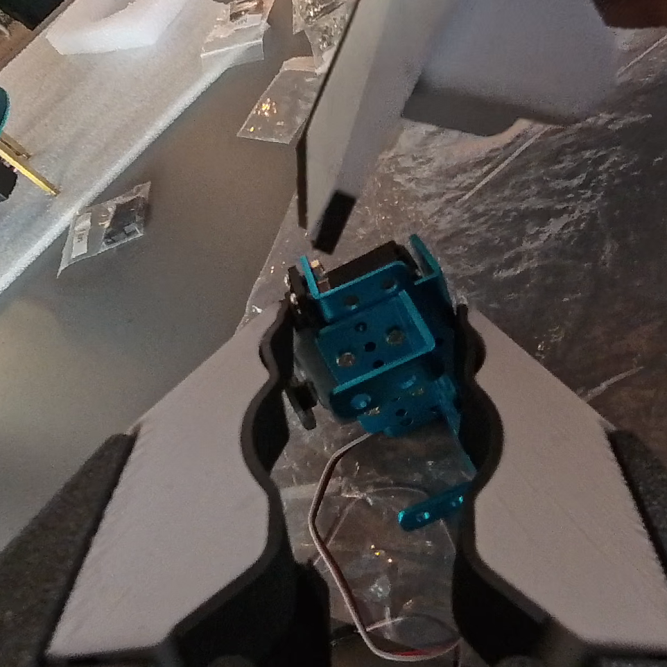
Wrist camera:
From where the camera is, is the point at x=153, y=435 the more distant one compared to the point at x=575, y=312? No.
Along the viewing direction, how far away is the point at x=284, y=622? 7.7 cm.
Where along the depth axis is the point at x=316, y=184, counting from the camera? 13.3 cm.
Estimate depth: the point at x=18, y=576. 7.1 cm.
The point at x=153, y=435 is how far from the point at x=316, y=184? 7.0 cm.
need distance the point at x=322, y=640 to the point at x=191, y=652 10.7 cm.
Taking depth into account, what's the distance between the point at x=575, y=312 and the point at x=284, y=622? 13.1 cm.
